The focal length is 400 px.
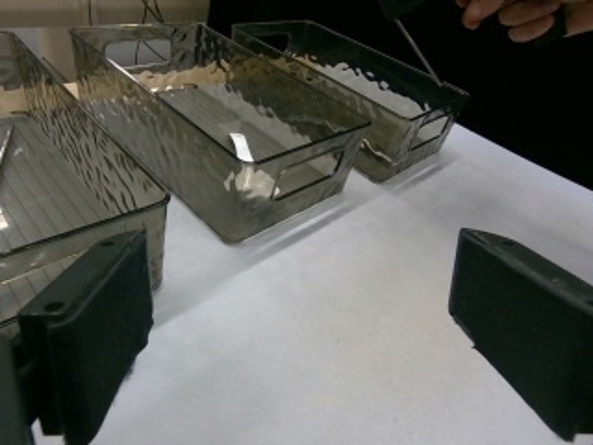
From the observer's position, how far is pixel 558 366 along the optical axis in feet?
0.234

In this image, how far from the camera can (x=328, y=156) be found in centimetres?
39.9

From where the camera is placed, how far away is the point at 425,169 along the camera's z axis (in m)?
0.481

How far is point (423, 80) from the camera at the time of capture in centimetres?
51.1

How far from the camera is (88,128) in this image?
27.2 centimetres

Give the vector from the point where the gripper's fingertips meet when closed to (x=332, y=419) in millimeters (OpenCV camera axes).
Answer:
(18, 103, 112)

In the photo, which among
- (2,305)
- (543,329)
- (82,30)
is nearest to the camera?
(543,329)

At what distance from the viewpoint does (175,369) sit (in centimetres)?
22.3

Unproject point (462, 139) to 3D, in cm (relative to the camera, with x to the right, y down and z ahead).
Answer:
(23.1, -11.6, 57.8)

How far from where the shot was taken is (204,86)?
0.495 m

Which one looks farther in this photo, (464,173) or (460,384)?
(464,173)

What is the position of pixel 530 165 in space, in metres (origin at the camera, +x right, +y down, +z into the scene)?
(0.318, -0.077, 0.567)

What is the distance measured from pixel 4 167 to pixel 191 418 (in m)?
0.255

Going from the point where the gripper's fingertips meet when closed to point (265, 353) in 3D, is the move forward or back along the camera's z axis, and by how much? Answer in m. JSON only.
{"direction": "forward", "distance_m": 0.133}

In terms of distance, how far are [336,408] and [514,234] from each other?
29.0 cm

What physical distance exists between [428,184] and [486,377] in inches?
9.22

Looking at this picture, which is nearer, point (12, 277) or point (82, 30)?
point (12, 277)

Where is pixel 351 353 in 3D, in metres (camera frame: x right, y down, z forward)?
(0.035, 0.085, 0.263)

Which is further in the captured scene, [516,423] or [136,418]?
[516,423]

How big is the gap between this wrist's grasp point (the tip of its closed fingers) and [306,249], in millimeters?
214

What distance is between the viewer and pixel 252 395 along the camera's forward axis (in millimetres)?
224

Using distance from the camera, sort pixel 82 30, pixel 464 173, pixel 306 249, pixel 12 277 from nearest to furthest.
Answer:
1. pixel 12 277
2. pixel 306 249
3. pixel 82 30
4. pixel 464 173

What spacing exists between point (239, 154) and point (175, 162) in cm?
8.1

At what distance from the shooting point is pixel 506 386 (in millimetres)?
274

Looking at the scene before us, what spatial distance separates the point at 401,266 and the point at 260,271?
4.80 inches

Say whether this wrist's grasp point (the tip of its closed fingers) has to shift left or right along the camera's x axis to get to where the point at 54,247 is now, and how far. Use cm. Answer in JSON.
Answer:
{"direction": "left", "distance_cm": 11.4}

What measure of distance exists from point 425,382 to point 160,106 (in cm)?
26.9
